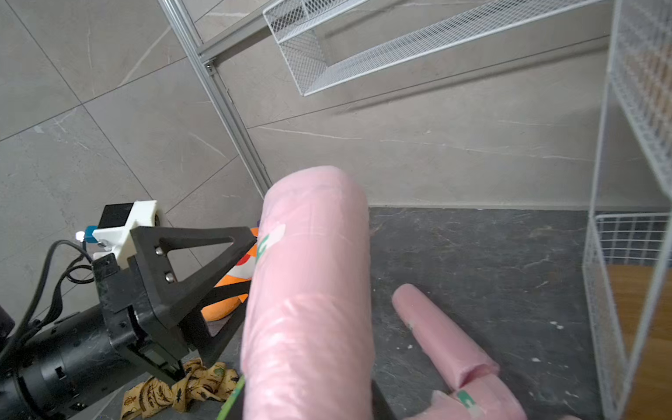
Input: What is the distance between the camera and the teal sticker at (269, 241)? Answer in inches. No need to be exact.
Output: approximately 4 in
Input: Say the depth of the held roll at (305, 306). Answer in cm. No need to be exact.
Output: approximately 9 cm
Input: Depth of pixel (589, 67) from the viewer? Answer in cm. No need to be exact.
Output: approximately 42 cm
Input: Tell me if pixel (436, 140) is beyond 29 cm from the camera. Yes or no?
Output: yes
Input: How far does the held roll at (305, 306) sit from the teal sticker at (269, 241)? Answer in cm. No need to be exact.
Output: approximately 4 cm
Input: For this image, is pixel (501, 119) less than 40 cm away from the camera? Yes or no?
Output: no
